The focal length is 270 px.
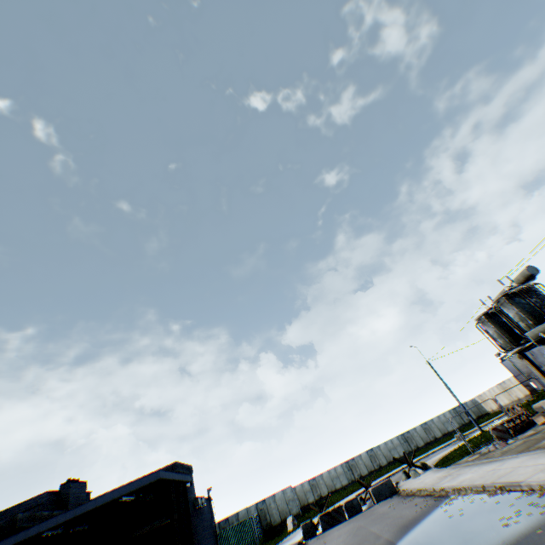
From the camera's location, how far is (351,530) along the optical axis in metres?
14.3

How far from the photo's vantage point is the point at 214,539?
22406 mm

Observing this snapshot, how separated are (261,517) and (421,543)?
34066mm

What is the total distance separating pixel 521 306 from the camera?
16734 millimetres

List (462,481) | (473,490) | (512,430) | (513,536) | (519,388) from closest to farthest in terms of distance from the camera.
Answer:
1. (513,536)
2. (473,490)
3. (462,481)
4. (512,430)
5. (519,388)

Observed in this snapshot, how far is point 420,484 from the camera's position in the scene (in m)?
16.0

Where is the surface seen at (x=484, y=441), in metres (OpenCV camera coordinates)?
(14.87, 11.83, 19.08)

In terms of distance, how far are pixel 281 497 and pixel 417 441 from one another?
2713 centimetres

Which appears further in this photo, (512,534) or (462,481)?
(462,481)

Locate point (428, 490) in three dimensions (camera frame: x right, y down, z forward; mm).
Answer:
(8167, 11371, 14242)

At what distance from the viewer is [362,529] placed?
13461mm

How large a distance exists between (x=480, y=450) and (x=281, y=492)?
2706cm

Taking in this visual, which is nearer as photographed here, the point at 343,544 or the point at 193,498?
the point at 343,544

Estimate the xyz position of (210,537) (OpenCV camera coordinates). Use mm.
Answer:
(-4942, 21233, 21812)

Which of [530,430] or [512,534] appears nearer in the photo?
[512,534]

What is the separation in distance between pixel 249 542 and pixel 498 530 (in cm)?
3067

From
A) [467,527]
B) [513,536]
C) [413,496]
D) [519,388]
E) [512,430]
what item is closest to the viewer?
[513,536]

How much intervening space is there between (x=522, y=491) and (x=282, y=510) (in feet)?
114

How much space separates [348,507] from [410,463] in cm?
602

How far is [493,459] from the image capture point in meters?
13.1

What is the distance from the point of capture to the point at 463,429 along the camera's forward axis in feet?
147

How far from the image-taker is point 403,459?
2150cm

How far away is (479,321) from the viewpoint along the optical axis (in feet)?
64.1
